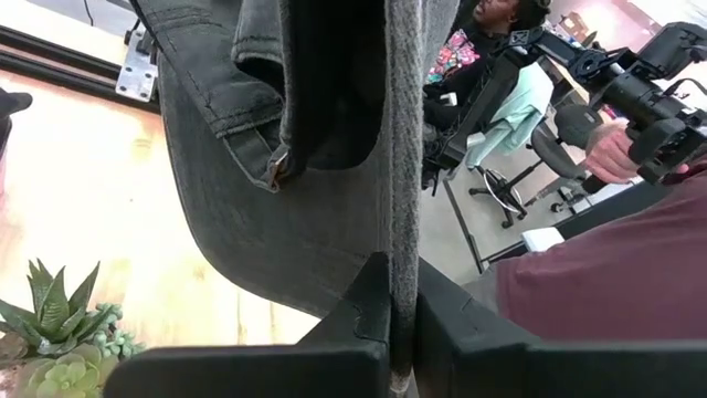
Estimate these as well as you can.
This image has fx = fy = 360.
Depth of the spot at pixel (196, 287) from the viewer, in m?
That's 0.49 m.
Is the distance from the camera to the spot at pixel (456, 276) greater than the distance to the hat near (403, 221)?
Yes.
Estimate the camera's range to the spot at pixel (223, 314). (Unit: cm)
49 cm or so.
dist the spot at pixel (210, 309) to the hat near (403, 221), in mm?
Best guess: 482 mm.
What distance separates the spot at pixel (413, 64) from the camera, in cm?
7 cm from the camera.
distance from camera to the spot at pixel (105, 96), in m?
Roughly 0.59 m.
